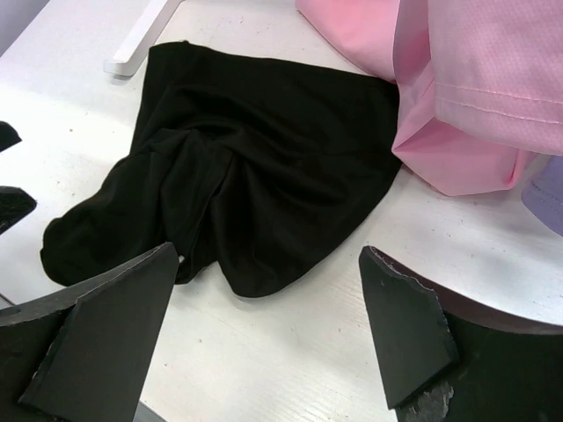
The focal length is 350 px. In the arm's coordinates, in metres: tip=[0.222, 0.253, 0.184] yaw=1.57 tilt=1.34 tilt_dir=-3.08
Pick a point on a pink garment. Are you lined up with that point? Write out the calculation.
Pink garment: at (358, 26)
Where the gripper would land if lowered vertically: (322, 316)
Gap right in the picture ≈ 0.059 m
Gap up in the picture ≈ 0.301 m
Picture right, in the arm's axes = (cos(yaw), sin(yaw)) = (cos(1.57), sin(1.57)) = (0.001, 1.000)
Picture up, in the arm's axes = (-sin(yaw), cos(yaw)) = (-1.000, 0.001)
Move = gap right · picture right + gap up · picture up = 0.059 · (0.001, 1.000) + 0.301 · (-1.000, 0.001) = (-0.301, 0.059) m
Target = tip + move = (0.222, 0.253) + (-0.301, 0.059) = (-0.079, 0.312) m
Length of the move = √((-0.301)² + 0.059²) = 0.307 m
Lined up (within 0.02 m)? 0.307 ≥ 0.02, so no
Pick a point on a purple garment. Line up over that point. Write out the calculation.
Purple garment: at (542, 195)
Where the gripper would land if lowered vertically: (322, 316)
Gap right in the picture ≈ 0.143 m
Gap up in the picture ≈ 0.045 m
Picture right, in the arm's axes = (cos(yaw), sin(yaw)) = (cos(1.57), sin(1.57)) = (0.001, 1.000)
Picture up, in the arm's axes = (-sin(yaw), cos(yaw)) = (-1.000, 0.001)
Move = gap right · picture right + gap up · picture up = 0.143 · (0.001, 1.000) + 0.045 · (-1.000, 0.001) = (-0.045, 0.143) m
Target = tip + move = (0.222, 0.253) + (-0.045, 0.143) = (0.177, 0.396) m
Length of the move = √((-0.045)² + 0.143²) = 0.150 m
Already lined up (within 0.02 m)? 0.150 ≥ 0.02, so no
